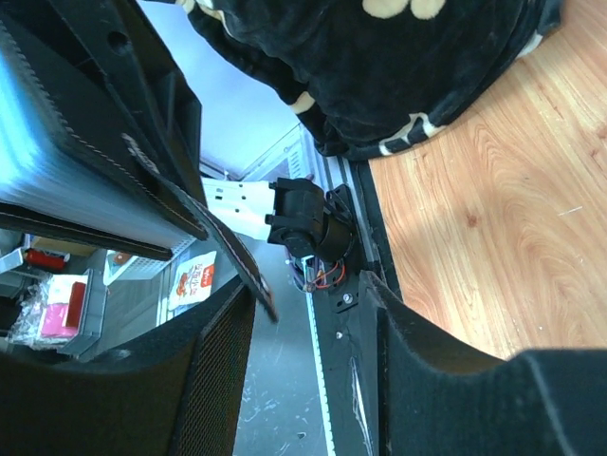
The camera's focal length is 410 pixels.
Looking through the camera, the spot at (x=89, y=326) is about 343.9 centimetres away.
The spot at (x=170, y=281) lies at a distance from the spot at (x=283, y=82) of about 58.8 centimetres.
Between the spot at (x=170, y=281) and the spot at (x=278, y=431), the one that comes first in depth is the spot at (x=278, y=431).
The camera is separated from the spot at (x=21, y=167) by 10.3 centimetres.
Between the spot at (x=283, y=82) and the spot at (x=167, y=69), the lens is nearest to the spot at (x=167, y=69).
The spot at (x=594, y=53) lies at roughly 43.7 centimetres from the camera.
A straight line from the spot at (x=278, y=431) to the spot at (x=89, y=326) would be 338.3 centimetres long.
